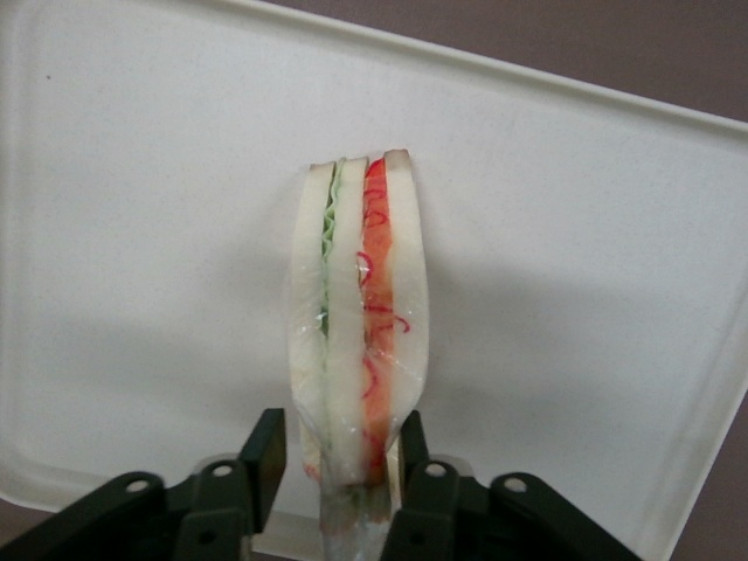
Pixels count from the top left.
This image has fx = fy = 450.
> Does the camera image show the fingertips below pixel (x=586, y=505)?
no
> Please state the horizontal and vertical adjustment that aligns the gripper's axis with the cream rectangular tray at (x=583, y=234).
111 mm to the right and 68 mm up
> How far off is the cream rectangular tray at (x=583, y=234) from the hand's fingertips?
145 mm
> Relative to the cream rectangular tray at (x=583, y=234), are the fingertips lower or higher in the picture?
lower
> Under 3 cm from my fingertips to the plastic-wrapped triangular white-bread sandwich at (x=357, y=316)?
no
